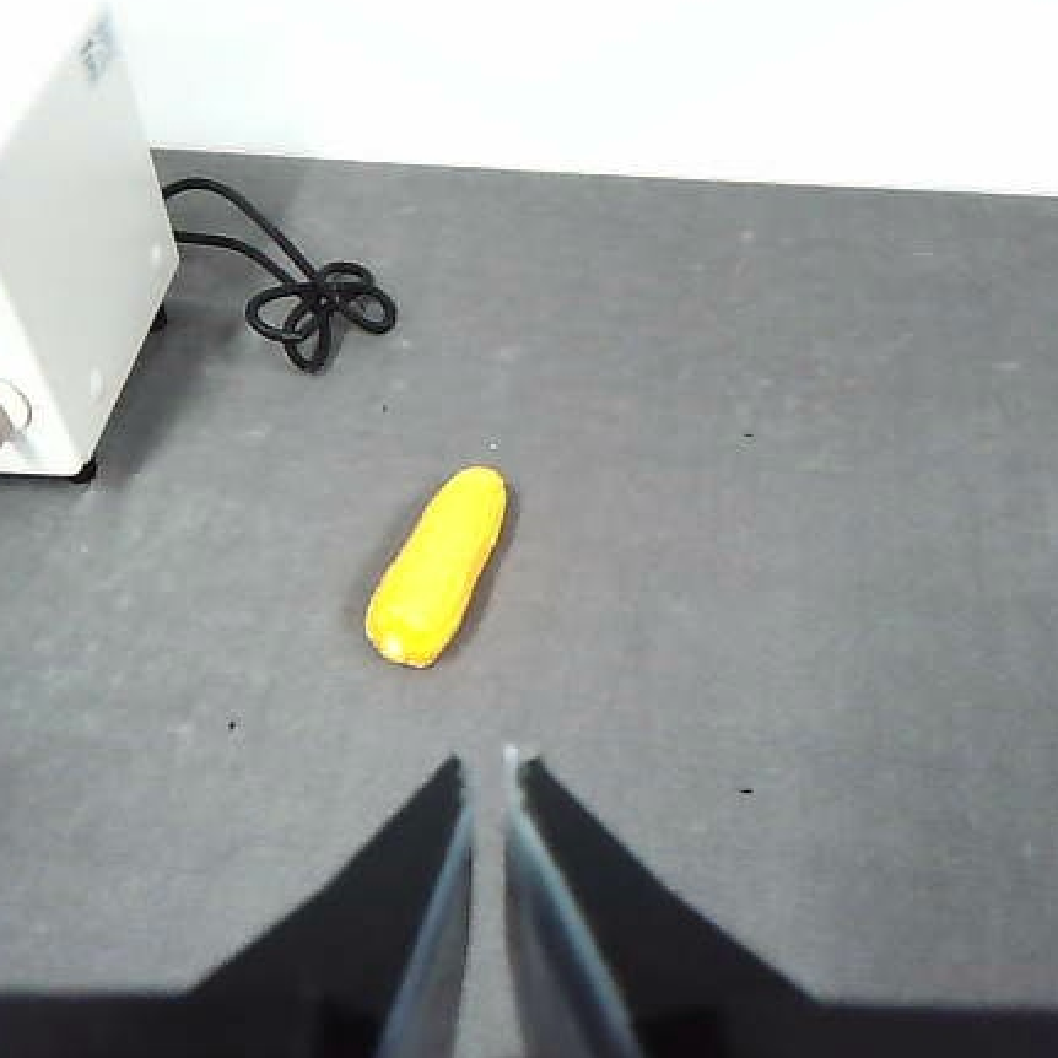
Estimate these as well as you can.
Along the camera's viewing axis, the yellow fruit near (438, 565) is 21.7 inches out.
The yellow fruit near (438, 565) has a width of 1.8 inches.
